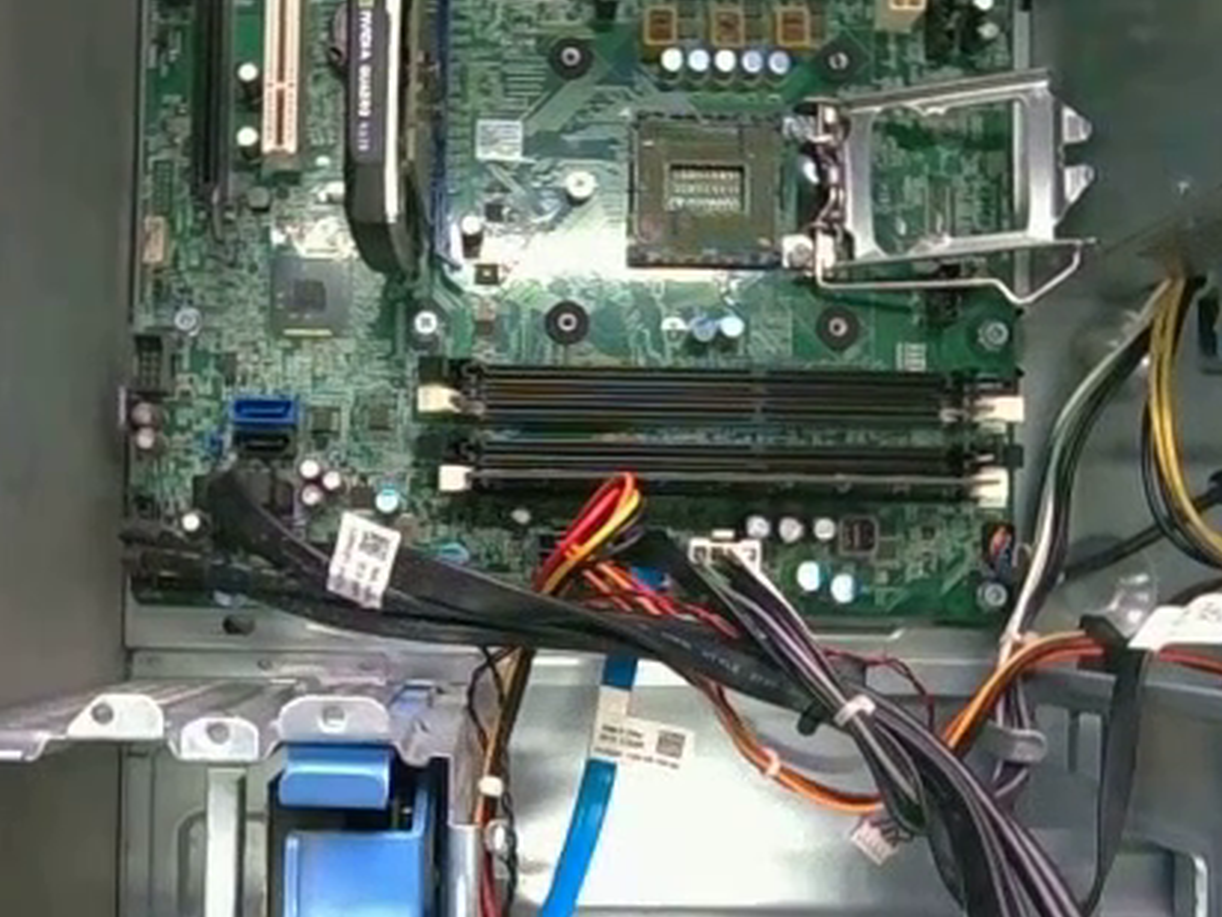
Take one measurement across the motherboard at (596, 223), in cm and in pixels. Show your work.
Actual size ≈ 23.7 cm
Opposite edges: (142, 220), (999, 227)
Apparent size = √((999 - 142)² + (227 - 220)²) = 857 px
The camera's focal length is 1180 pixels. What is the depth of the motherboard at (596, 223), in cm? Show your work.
Distance = focal length × actual size / apparent size = 1180 × 23.7 / 857 = 32.6 cm
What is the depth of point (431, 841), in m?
0.192
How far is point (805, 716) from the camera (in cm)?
27.2
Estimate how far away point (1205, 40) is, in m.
0.252
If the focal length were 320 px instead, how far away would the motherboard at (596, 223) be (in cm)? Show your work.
Distance = focal length × actual size / apparent size = 320 × 23.7 / 857 = 8.8 cm
